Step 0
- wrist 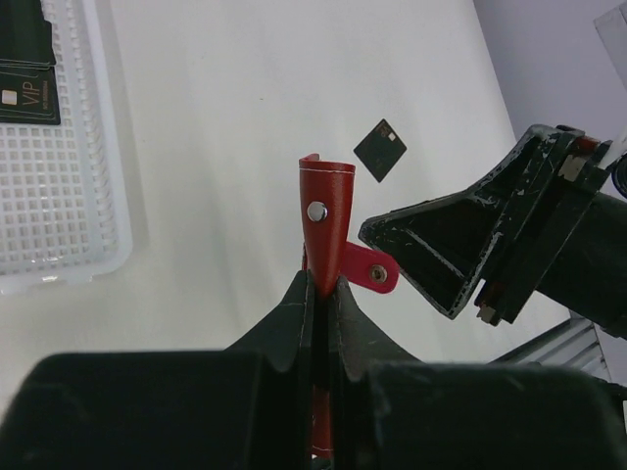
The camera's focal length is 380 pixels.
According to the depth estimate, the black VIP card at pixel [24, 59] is 29 cm from the camera.
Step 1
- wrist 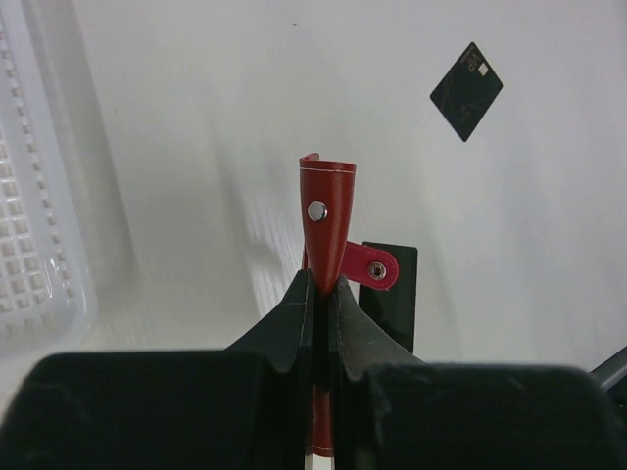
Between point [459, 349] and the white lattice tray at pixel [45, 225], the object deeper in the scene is point [459, 349].
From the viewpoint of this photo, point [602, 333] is 42 cm away.
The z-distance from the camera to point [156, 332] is 22 cm.
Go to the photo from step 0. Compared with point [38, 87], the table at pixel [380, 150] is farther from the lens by 21 cm.
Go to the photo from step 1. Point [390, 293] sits 29 cm from the camera.
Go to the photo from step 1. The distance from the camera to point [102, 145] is 21 cm.
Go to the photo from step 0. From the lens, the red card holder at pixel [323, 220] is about 12 cm away.
